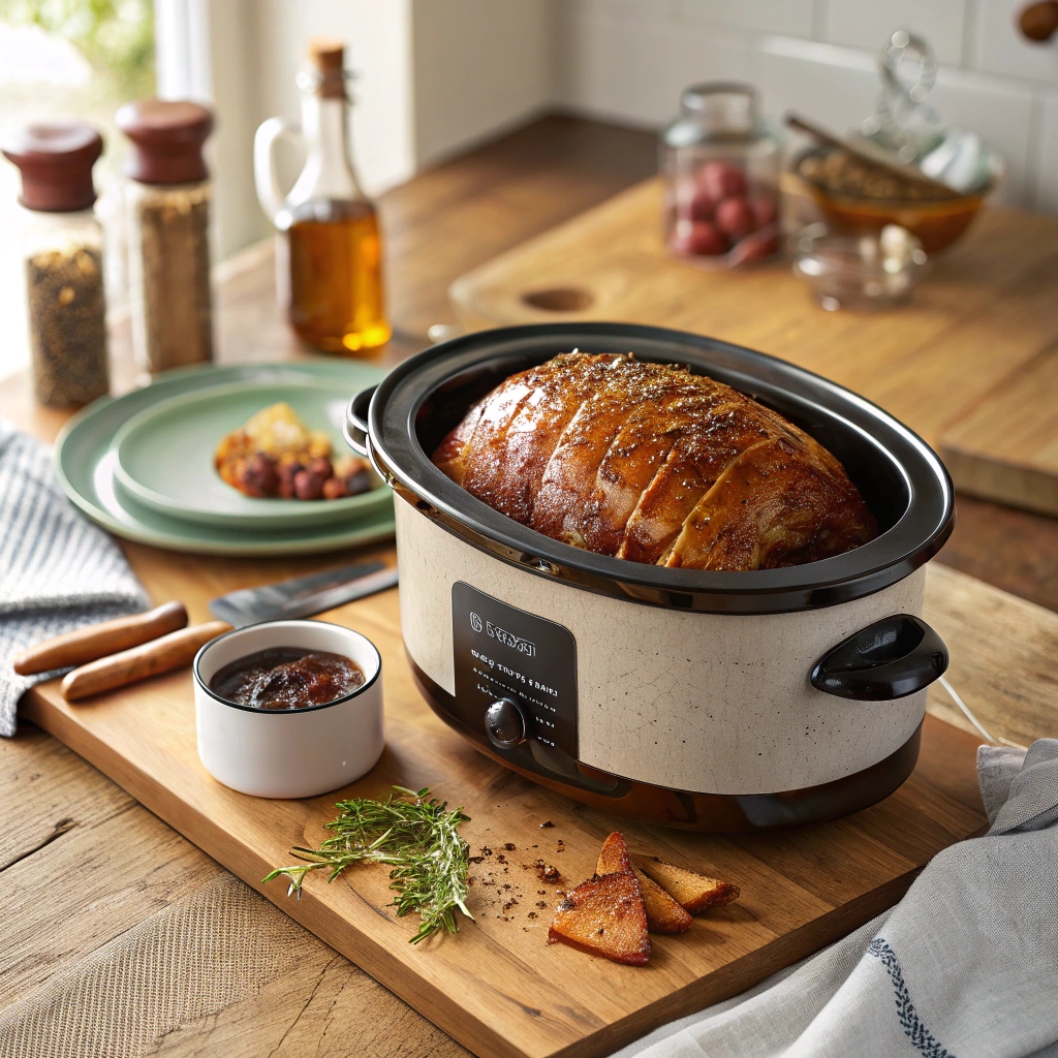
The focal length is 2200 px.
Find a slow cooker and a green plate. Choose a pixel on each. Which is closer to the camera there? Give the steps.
Slow cooker: at (659, 631), depth ~ 114.0 cm
Green plate: at (182, 534), depth ~ 150.9 cm
Depths: 114.0 < 150.9
Closer to the camera: slow cooker
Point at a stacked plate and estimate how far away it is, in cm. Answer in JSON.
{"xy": [182, 478], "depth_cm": 157.4}
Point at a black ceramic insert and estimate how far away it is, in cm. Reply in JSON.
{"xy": [753, 373], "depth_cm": 130.8}
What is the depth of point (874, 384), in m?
1.686
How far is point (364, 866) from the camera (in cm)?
121.8
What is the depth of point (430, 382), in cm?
130.3
